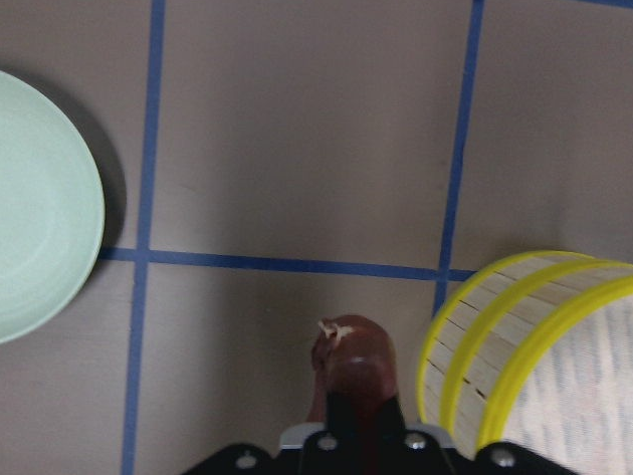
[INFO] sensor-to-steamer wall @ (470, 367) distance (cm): 31.5
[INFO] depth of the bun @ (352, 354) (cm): 14.5
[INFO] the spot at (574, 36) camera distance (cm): 37.8
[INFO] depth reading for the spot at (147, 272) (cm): 36.4
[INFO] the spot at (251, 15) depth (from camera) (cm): 35.1
